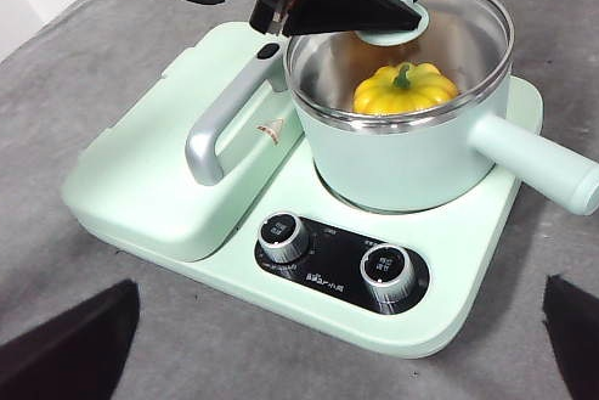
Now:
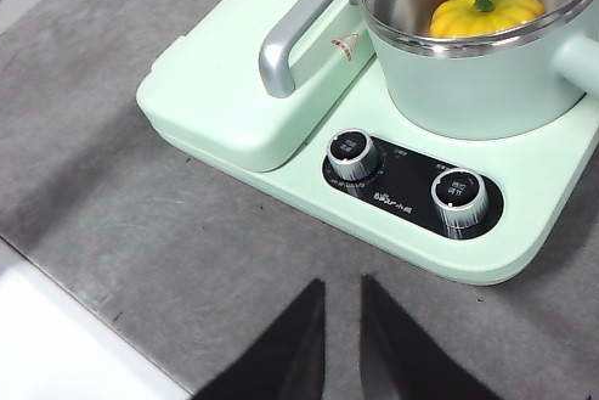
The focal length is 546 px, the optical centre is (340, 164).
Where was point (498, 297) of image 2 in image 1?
[433, 368]
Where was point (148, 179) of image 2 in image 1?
[75, 275]
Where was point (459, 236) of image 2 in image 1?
[391, 311]
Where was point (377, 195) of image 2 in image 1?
[309, 275]
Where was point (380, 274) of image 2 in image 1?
[319, 355]
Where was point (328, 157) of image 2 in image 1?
[259, 241]
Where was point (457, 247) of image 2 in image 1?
[389, 322]
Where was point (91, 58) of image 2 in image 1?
[14, 153]
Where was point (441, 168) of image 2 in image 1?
[369, 244]
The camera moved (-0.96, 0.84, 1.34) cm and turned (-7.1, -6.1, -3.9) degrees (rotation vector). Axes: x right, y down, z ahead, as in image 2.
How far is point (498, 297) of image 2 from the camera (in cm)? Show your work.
Match in image 1: (433, 368)
Lens distortion: small
Corrected for the turn = (433, 368) rotated by (7.1, 6.1, 3.9) degrees = (478, 305)
Disparity in x = 478 - 498 = -20 px
Pixels from centre = 478 - 340 = 138 px
Depth = (focal length * move right - pixels from centre * move ahead) / disparity = (546 * (-0.96) - 138 * 1.34) / (-20) = (-524.16 - 184.92) / (-20) = -709.08 / (-20) = 35.5 cm
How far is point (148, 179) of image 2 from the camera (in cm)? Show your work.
Match in image 1: (75, 275)
Lens distortion: small
Corrected for the turn = (75, 275) rotated by (7.1, 6.1, 3.9) degrees = (143, 187)
Disparity in y = 187 - 179 = 8 px, too small to triangulate
Depth by eye: about 53.4 cm
